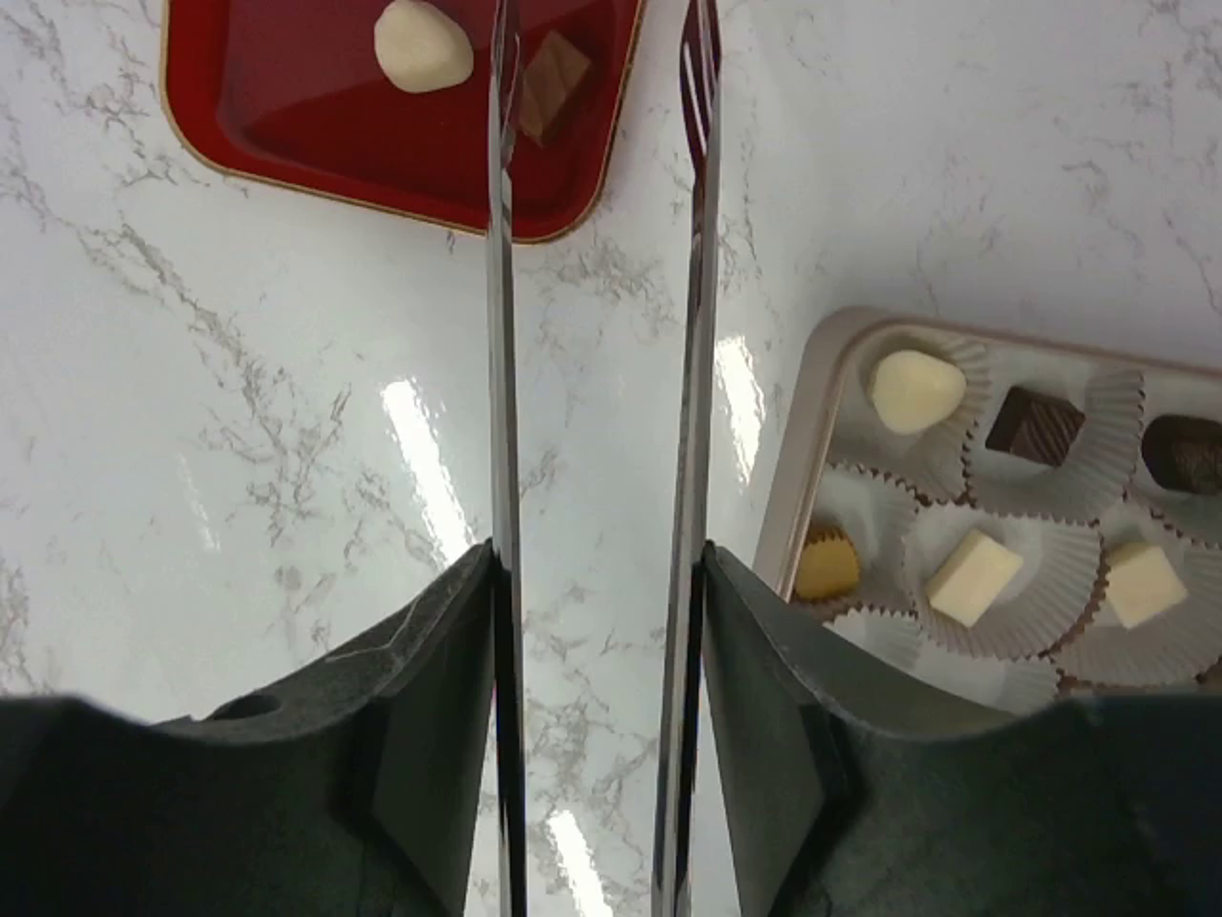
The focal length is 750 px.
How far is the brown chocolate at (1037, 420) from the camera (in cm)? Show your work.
Physical size ≈ 2.4 cm
Edge pixels: (1027, 457), (1044, 397)
Apparent size = sqrt((1044 - 1027)^2 + (457 - 397)^2) = 62 px
Depth = focal length * physical size / apparent size = 750 * 2.4 / 62 = 29.0 cm
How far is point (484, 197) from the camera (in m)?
0.29
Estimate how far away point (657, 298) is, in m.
0.30
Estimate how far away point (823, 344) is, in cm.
27.5
